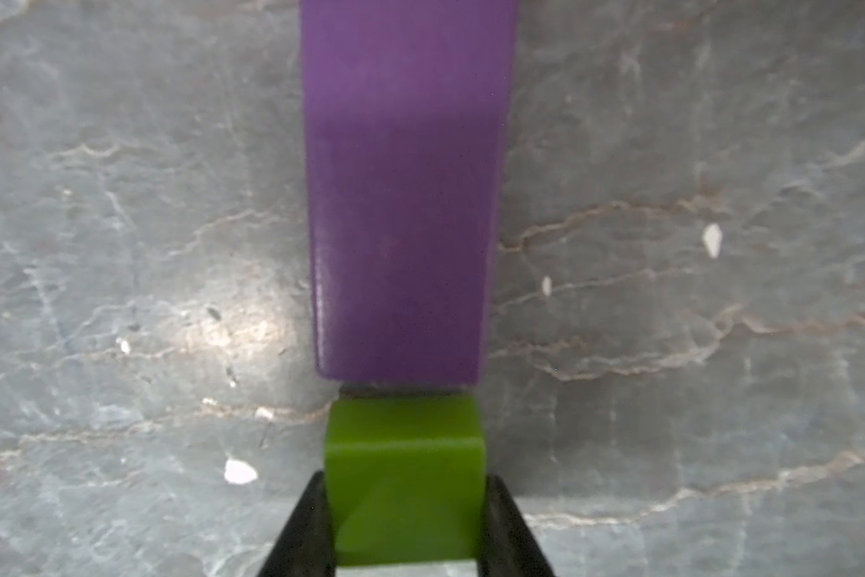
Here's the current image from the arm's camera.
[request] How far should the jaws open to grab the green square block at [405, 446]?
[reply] 31 mm
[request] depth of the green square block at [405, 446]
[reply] 81 mm
